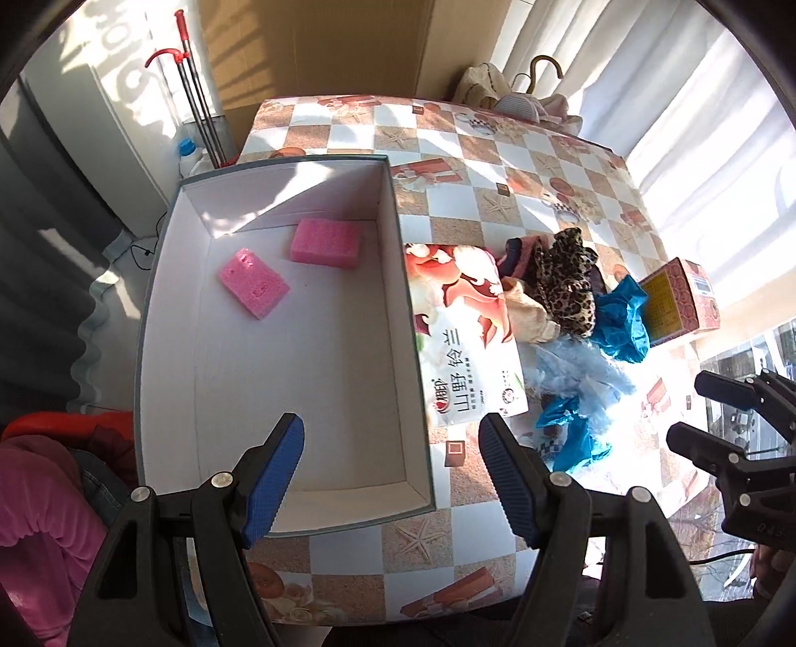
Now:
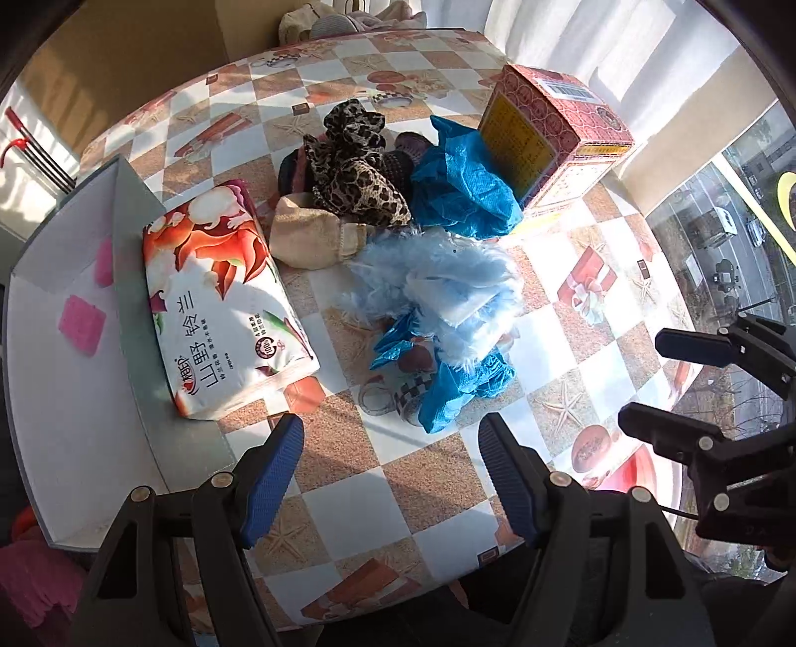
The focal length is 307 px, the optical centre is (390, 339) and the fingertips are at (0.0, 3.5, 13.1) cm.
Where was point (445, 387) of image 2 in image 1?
[584, 451]
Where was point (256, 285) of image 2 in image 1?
[508, 348]
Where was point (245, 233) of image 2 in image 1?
[502, 303]
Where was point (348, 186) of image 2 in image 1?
[574, 303]
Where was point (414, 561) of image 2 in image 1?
[509, 573]
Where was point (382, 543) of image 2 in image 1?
[494, 555]
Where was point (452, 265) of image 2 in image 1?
[615, 378]
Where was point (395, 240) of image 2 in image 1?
[573, 344]
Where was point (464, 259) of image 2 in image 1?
[623, 378]
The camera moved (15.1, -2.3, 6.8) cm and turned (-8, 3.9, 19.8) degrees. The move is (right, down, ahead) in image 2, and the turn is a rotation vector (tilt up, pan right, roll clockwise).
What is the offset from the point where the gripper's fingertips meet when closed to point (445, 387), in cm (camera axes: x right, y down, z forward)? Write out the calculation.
Same point in image 1: (584, 451)
Lens distortion: too large to triangulate
Estimated depth ≈ 18.4 cm
Right of the camera = (x − centre x) × depth / focal length = (445 − 390) × 18.4 / 307 = 3.3 cm
Down from the camera = (y − centre y) × depth / focal length = (387 − 339) × 18.4 / 307 = 2.9 cm
From the fingertips = (right, down, depth) − fingertips = (3.3, 2.9, 18.4) − (0.0, 3.5, 13.1) = (3.3, -0.6, 5.3) cm
Is that point where the fingertips would close? no
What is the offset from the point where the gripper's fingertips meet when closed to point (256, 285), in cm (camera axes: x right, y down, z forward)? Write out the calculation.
Same point in image 1: (508, 348)
Lens distortion: too large to triangulate
Estimated depth ≈ 16.9 cm
Right of the camera ≈ -8.0 cm
Down from the camera ≈ -3.2 cm
From the fingertips = (right, down, depth) − fingertips = (-8.0, -3.2, 16.9) − (0.0, 3.5, 13.1) = (-8.0, -6.7, 3.8) cm
Is that point where the fingertips would close? no
